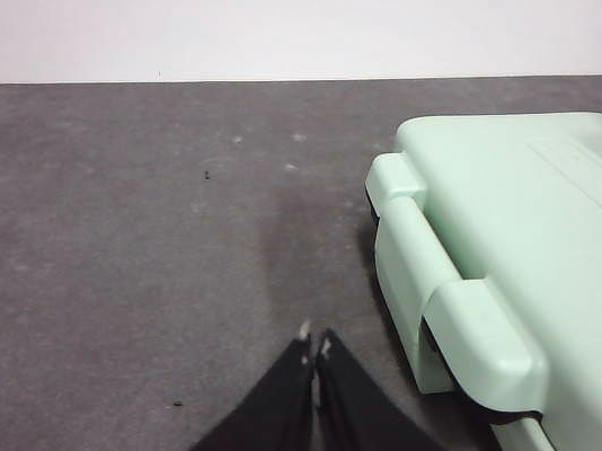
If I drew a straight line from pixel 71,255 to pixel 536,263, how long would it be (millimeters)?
~290 millimeters

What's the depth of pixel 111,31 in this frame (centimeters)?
64.2 centimeters, roughly.

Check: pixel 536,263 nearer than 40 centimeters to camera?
Yes.

